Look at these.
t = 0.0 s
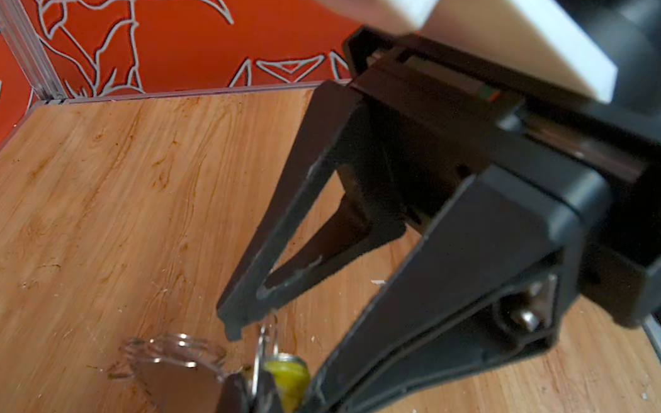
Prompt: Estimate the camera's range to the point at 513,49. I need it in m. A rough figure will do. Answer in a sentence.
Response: The camera sees the point at 513,49 at a depth of 0.10 metres.

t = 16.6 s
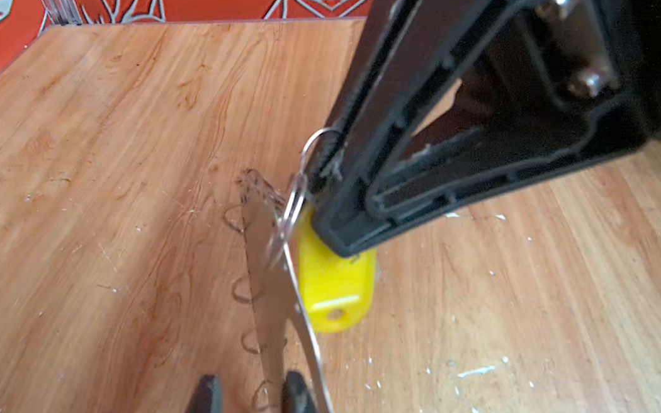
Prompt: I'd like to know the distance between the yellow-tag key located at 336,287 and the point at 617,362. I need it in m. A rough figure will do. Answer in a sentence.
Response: The actual distance between the yellow-tag key located at 336,287 and the point at 617,362 is close to 0.22 metres.

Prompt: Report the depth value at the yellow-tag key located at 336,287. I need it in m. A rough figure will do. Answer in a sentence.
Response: In this image, the depth of the yellow-tag key located at 336,287 is roughly 0.12 metres.

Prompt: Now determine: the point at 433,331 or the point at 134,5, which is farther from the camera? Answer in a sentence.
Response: Looking at the point at 433,331 and the point at 134,5, the one further back is the point at 134,5.

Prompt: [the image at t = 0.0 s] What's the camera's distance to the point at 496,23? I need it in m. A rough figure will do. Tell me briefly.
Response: The point at 496,23 is at a depth of 0.09 metres.

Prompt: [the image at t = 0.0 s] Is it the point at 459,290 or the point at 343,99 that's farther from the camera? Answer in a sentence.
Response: Between the point at 459,290 and the point at 343,99, the one lying at greater depth is the point at 343,99.

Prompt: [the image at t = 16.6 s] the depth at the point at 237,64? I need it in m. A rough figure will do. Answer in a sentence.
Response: The point at 237,64 appears at a camera distance of 0.47 metres.

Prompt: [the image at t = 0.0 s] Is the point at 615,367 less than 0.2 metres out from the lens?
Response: no

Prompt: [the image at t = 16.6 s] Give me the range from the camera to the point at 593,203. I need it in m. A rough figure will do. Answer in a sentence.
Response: The z-distance from the camera to the point at 593,203 is 0.34 metres.

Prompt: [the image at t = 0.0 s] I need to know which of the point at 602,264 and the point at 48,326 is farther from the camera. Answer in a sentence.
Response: Comparing the point at 602,264 with the point at 48,326, the object at greater depth is the point at 48,326.

